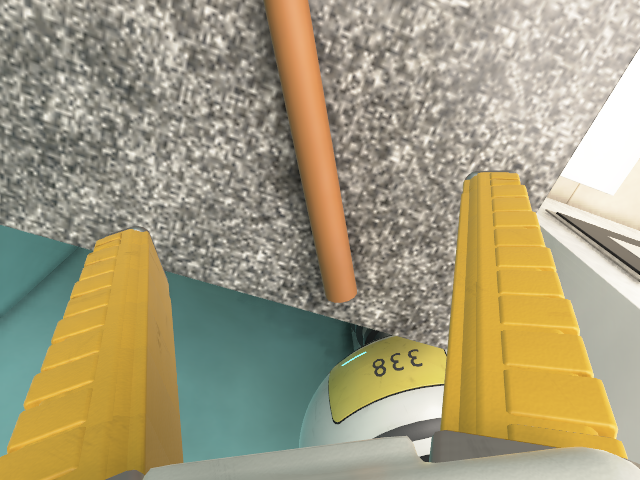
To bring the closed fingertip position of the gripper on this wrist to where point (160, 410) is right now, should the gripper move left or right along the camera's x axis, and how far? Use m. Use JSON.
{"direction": "left", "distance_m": 0.029}

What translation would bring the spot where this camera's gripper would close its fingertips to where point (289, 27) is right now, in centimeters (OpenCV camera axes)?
(-1.3, -11.9, 7.2)

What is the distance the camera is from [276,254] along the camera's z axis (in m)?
0.34

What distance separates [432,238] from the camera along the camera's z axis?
0.33 m

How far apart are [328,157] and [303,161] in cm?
1.7

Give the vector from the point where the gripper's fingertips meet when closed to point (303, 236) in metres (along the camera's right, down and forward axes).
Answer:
(-0.008, 0.001, 0.160)

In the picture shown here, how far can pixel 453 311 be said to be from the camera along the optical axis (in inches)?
3.49

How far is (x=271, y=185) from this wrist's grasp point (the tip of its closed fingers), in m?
0.15

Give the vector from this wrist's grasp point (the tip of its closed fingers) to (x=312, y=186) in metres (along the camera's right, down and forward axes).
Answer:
(0.000, -0.033, 0.116)

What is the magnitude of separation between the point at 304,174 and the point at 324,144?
2.5 centimetres

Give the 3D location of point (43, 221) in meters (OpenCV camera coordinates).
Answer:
(-0.211, -0.014, 0.319)

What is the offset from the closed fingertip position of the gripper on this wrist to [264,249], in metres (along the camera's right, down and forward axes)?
(-0.039, 0.011, 0.164)

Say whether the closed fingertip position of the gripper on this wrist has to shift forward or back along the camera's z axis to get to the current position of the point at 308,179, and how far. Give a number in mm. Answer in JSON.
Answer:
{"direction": "forward", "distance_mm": 115}

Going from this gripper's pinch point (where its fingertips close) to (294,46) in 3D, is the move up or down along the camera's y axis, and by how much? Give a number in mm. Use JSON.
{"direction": "up", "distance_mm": 110}

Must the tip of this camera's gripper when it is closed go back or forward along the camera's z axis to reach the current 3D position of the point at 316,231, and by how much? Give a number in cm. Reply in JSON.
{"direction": "forward", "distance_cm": 13.4}

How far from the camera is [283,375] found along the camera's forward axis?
1.14 m

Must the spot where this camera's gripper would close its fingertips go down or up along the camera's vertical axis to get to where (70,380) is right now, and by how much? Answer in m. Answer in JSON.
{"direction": "down", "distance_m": 0.032}

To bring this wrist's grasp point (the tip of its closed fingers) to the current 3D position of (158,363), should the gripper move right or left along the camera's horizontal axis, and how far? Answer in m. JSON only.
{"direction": "left", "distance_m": 0.035}

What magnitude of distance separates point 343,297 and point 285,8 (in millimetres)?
199

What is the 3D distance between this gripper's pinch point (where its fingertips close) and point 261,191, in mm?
152
